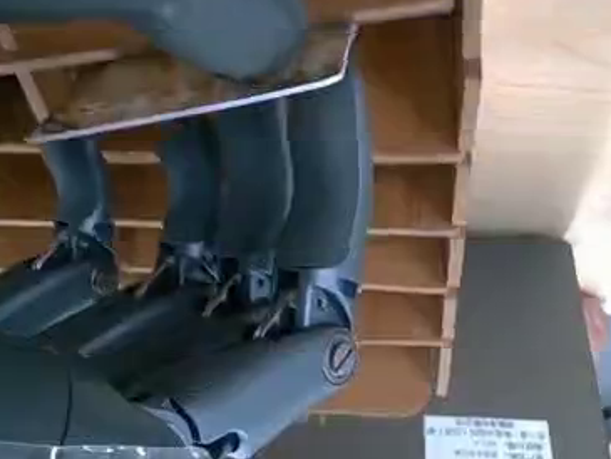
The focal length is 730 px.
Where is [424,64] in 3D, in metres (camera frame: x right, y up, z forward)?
(0.030, 0.042, 0.183)

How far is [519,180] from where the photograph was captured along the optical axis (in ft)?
1.311

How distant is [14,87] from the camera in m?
0.191

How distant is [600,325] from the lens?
0.624 m

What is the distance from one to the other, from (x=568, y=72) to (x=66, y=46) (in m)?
0.214

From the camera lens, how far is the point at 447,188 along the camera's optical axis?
0.655 feet

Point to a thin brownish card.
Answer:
[198,91]

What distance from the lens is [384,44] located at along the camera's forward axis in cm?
18.9

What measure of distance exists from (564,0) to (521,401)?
232 millimetres

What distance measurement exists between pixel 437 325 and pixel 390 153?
0.079 m

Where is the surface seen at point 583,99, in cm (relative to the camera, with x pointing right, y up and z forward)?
(12.2, 5.7, 31.6)

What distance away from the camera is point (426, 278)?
0.220 meters

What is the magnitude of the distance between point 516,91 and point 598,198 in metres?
0.136

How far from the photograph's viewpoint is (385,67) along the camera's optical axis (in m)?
0.187

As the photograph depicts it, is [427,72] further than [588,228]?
No

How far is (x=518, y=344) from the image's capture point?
0.424 m
